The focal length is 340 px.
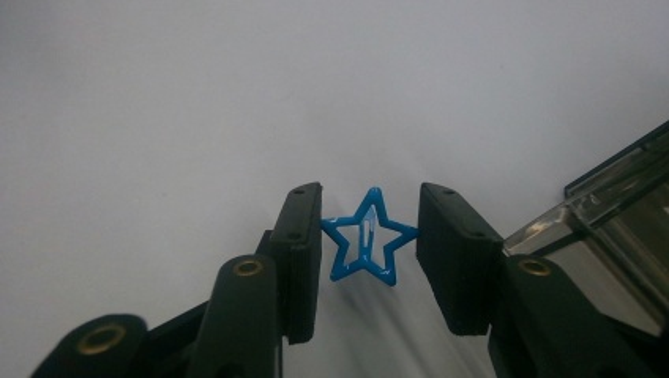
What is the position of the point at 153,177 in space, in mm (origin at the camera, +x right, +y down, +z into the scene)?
(-72, -5, 137)

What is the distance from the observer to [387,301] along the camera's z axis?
4.80 inches

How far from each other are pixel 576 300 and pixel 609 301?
0.077m

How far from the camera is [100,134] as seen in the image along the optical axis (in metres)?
0.143

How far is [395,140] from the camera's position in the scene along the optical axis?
6.00 inches

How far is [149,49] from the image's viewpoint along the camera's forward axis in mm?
167

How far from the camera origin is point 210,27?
177 mm

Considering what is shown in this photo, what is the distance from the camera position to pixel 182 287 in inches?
4.69

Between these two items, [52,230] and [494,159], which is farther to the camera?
[494,159]

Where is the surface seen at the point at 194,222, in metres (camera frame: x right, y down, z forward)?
(-0.053, 0.013, 0.130)

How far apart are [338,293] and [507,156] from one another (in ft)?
0.318

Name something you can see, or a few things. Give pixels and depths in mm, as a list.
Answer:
- small blue star (366,238): 103 mm

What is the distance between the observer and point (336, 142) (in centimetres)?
15.0

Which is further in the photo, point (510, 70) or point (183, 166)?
point (510, 70)

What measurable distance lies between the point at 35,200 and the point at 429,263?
144 mm

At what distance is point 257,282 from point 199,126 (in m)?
0.107

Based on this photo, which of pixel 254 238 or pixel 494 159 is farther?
pixel 494 159

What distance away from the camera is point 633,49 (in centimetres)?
18.9
